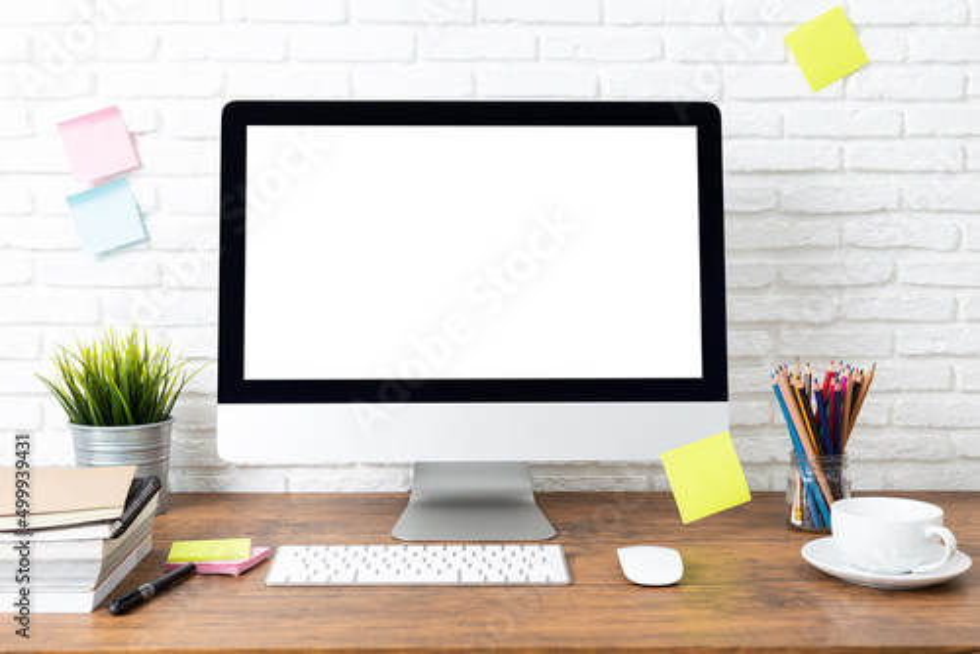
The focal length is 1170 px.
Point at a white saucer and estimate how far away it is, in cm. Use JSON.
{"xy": [853, 574], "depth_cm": 103.5}
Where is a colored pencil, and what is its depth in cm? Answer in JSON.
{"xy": [802, 457], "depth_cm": 121.1}
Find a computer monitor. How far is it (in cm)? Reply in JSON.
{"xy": [469, 294], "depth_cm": 118.9}
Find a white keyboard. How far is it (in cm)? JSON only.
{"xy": [418, 564], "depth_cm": 108.0}
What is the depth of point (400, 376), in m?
1.181
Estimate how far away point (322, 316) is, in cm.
118.4
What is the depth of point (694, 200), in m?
1.198
